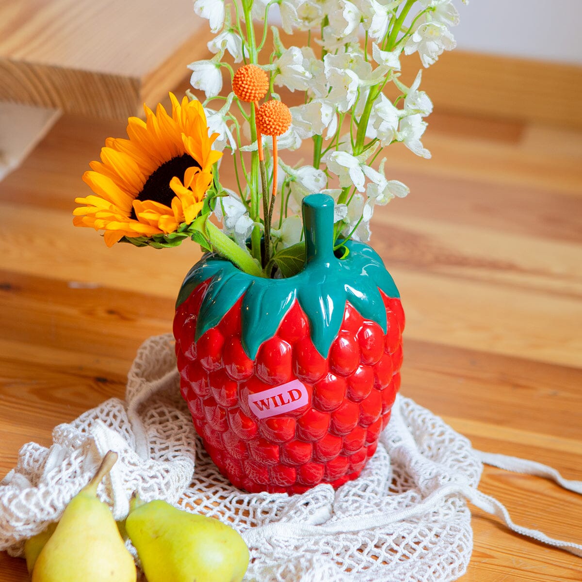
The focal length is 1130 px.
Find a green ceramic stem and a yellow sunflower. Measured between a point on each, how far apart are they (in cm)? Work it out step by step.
Green ceramic stem: pixel (318, 229), depth ~ 78.2 cm
Yellow sunflower: pixel (150, 174), depth ~ 78.3 cm
Gap across the image ~ 12.2 cm
Depth gap = 78.3 - 78.2 = 0.1 cm
Total distance = sqrt(gap across the image**2 + depth gap**2) = sqrt(12.2**2 + 0.1**2) = 12.2 cm
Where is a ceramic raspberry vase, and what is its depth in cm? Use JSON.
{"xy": [292, 362], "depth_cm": 79.4}
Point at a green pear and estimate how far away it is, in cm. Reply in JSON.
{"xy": [37, 545], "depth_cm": 79.3}
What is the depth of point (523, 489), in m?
0.926
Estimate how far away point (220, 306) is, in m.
0.793
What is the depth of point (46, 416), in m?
0.955
